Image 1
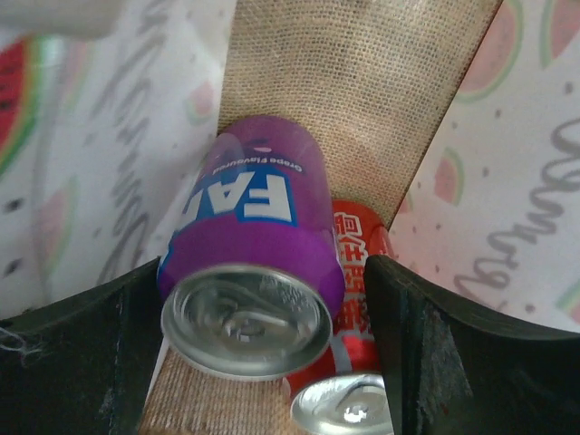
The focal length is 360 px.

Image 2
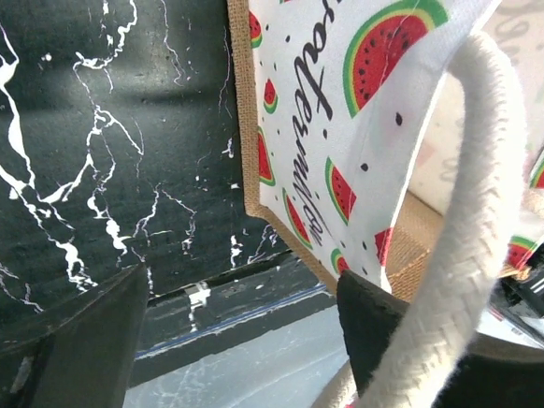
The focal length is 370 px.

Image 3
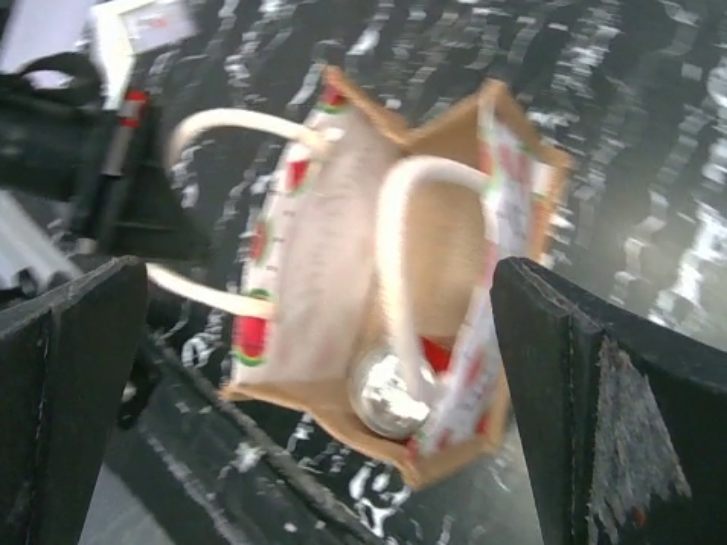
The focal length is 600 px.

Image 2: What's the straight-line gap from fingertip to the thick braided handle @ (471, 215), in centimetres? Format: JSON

{"result_cm": 9.7}

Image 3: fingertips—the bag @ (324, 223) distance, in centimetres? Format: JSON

{"result_cm": 27.4}

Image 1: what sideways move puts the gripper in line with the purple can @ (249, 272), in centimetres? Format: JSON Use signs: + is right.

{"right_cm": -0.4}

